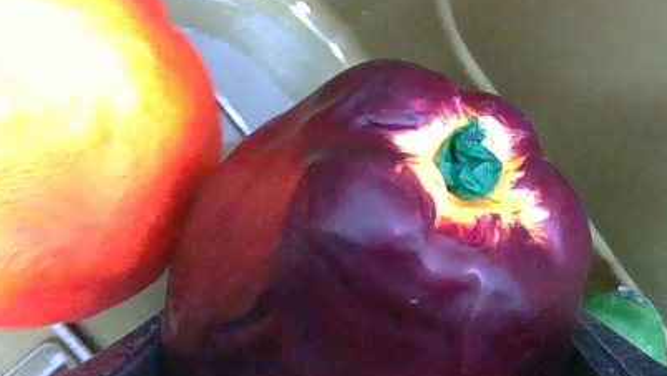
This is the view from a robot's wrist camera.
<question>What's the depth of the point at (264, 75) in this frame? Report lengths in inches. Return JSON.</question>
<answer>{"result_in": 7.5}</answer>
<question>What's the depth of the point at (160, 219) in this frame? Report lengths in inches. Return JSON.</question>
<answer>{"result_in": 5.1}</answer>
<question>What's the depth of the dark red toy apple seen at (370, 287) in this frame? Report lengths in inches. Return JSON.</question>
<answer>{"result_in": 3.5}</answer>
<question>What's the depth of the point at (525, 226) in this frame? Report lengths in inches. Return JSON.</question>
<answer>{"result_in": 3.9}</answer>
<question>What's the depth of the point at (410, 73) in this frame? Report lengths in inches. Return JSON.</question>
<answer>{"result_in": 4.1}</answer>
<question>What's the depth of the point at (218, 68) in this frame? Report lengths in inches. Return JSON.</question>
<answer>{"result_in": 7.4}</answer>
